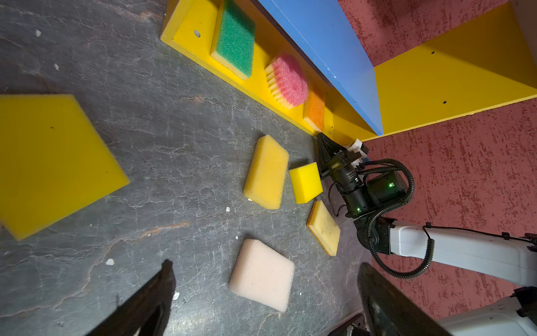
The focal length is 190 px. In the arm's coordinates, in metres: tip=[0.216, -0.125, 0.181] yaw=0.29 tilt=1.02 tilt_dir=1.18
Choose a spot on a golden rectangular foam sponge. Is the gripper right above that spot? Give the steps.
Golden rectangular foam sponge: at (60, 169)
Going straight down, the gripper lands at: (152, 245)
Offset right in the image ≈ -0.082 m
Offset up in the image ≈ 0.060 m
Image right, in the arm's axes = (cos(yaw), sin(yaw)) = (cos(0.29), sin(0.29)) = (0.958, 0.286)
Image up, in the arm's axes = (-sin(yaw), cos(yaw)) = (-0.286, 0.958)
Move = offset right × image right + offset up × image up = -0.082 × (0.958, 0.286) + 0.060 × (-0.286, 0.958) = (-0.096, 0.034) m
Target = tip + move = (0.216, -0.125) + (-0.096, 0.034) = (0.120, -0.091) m
Distance to move = √((-0.096)² + 0.034²) = 0.102 m
Lined up (within 0.02 m)? 0.102 ≥ 0.02, so no
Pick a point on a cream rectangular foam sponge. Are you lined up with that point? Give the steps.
Cream rectangular foam sponge: at (261, 275)
Going straight down, the gripper lands at: (152, 245)
Offset right in the image ≈ 0.147 m
Offset up in the image ≈ -0.050 m
Image right, in the arm's axes = (cos(yaw), sin(yaw)) = (cos(0.29), sin(0.29)) = (0.958, 0.286)
Image up, in the arm's axes = (-sin(yaw), cos(yaw)) = (-0.286, 0.958)
Move = offset right × image right + offset up × image up = 0.147 × (0.958, 0.286) + (-0.050) × (-0.286, 0.958) = (0.155, -0.006) m
Target = tip + move = (0.216, -0.125) + (0.155, -0.006) = (0.371, -0.131) m
Distance to move = √(0.155² + (-0.006)²) = 0.155 m
Lined up (within 0.02 m)? 0.155 ≥ 0.02, so no
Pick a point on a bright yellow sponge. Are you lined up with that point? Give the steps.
Bright yellow sponge: at (263, 186)
Going straight down, the gripper lands at: (152, 245)
Offset right in the image ≈ 0.149 m
Offset up in the image ≈ 0.077 m
Image right, in the arm's axes = (cos(yaw), sin(yaw)) = (cos(0.29), sin(0.29)) = (0.958, 0.286)
Image up, in the arm's axes = (-sin(yaw), cos(yaw)) = (-0.286, 0.958)
Move = offset right × image right + offset up × image up = 0.149 × (0.958, 0.286) + 0.077 × (-0.286, 0.958) = (0.121, 0.116) m
Target = tip + move = (0.216, -0.125) + (0.121, 0.116) = (0.337, -0.009) m
Distance to move = √(0.121² + 0.116²) = 0.168 m
Lined up (within 0.02 m)? 0.168 ≥ 0.02, so no
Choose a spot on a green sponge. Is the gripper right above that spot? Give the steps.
Green sponge: at (232, 49)
Going straight down, the gripper lands at: (152, 245)
Offset right in the image ≈ 0.069 m
Offset up in the image ≈ 0.275 m
Image right, in the arm's axes = (cos(yaw), sin(yaw)) = (cos(0.29), sin(0.29)) = (0.958, 0.286)
Image up, in the arm's axes = (-sin(yaw), cos(yaw)) = (-0.286, 0.958)
Move = offset right × image right + offset up × image up = 0.069 × (0.958, 0.286) + 0.275 × (-0.286, 0.958) = (-0.013, 0.283) m
Target = tip + move = (0.216, -0.125) + (-0.013, 0.283) = (0.203, 0.158) m
Distance to move = √((-0.013)² + 0.283²) = 0.283 m
Lined up (within 0.02 m)? 0.283 ≥ 0.02, so no
